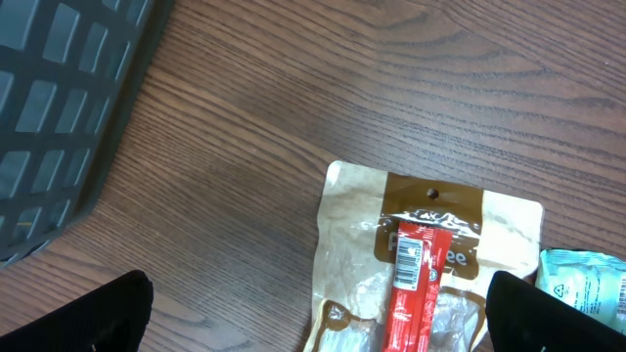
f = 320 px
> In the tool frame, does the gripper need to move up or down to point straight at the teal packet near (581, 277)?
Down.
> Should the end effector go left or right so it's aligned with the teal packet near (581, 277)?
Right.
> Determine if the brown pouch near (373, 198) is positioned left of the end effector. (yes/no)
No.
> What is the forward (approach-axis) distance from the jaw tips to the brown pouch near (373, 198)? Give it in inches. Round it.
5 inches.
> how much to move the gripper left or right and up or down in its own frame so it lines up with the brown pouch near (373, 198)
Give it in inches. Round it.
Right: 2 inches, then down: 2 inches.
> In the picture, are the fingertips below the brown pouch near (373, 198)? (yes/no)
Yes.
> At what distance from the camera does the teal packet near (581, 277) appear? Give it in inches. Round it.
8 inches.
